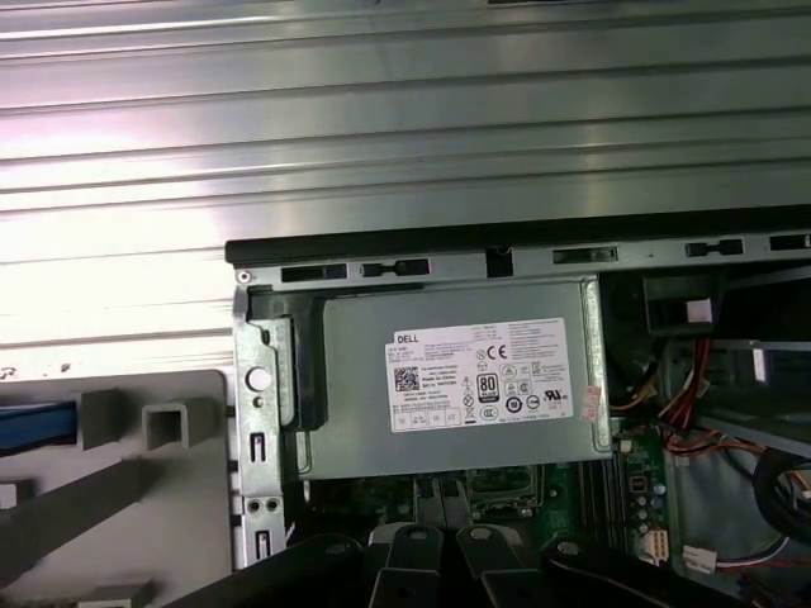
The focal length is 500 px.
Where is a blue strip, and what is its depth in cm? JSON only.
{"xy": [27, 428], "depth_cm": 28.7}
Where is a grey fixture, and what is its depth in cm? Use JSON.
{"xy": [141, 495], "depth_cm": 35.9}
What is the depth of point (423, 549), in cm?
10.2
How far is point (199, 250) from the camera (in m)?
0.38
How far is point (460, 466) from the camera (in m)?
0.21
